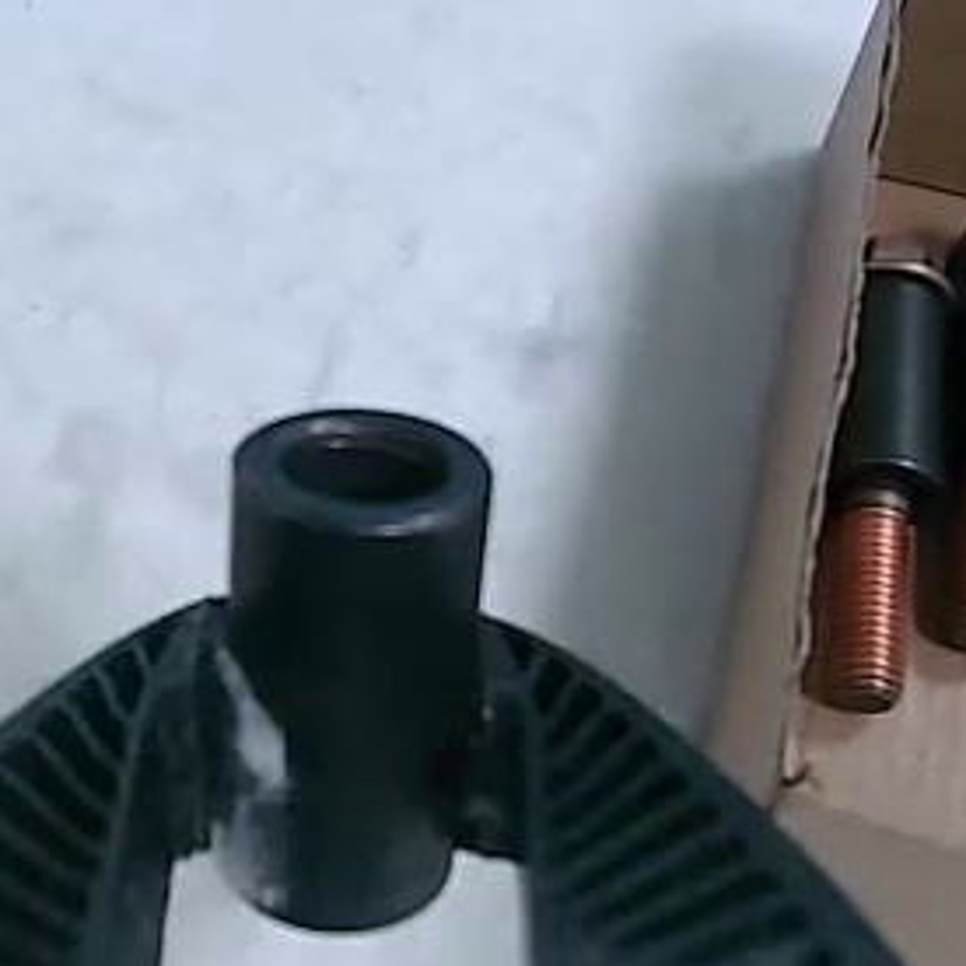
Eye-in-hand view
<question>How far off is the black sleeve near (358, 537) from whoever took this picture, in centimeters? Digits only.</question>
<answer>11.5</answer>
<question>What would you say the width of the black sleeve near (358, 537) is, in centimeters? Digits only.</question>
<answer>2.1</answer>
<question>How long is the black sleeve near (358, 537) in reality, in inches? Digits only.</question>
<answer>1.7</answer>
